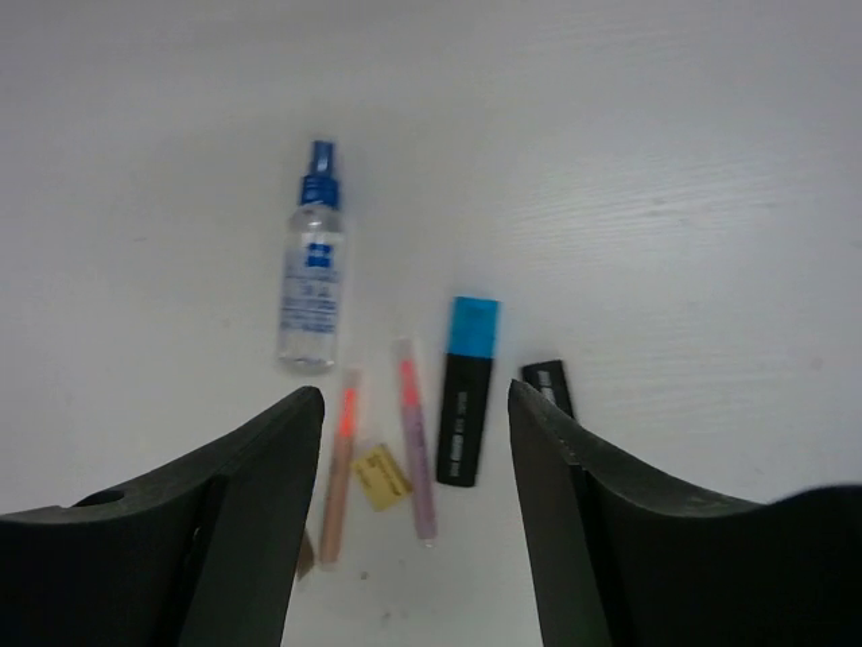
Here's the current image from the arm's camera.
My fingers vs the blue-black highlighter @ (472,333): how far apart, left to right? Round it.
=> Right by 3 centimeters
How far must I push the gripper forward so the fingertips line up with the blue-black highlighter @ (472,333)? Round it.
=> 10 centimeters
